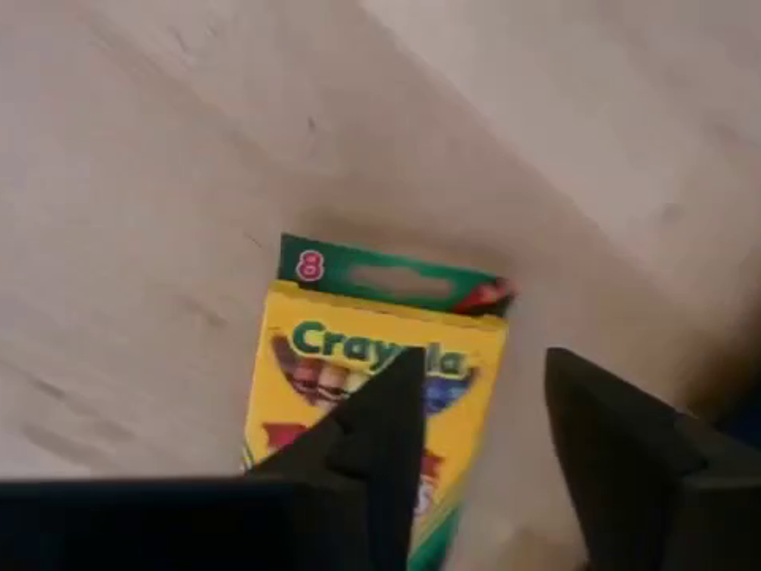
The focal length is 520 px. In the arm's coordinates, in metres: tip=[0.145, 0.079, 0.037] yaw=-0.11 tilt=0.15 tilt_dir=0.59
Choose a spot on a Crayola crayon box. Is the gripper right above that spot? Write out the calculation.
Crayola crayon box: pixel (362, 303)
Going straight down, the gripper lands at: (459, 301)
Gap right in the picture ≈ -0.029 m
Gap up in the picture ≈ 0.002 m
Picture right, in the arm's axes = (cos(yaw), sin(yaw)) = (cos(-0.11), sin(-0.11)) = (0.994, -0.110)
Picture up, in the arm's axes = (-sin(yaw), cos(yaw)) = (0.110, 0.994)
Move = gap right × picture right + gap up × picture up = -0.029 × (0.994, -0.110) + 0.002 × (0.110, 0.994) = (-0.029, 0.005) m
New position = tip + move = (0.145, 0.079) + (-0.029, 0.005) = (0.116, 0.084) m
Distance to move = √((-0.029)² + 0.005²) = 0.029 m
Lined up (within 0.02 m)? 0.029 ≥ 0.02, so no
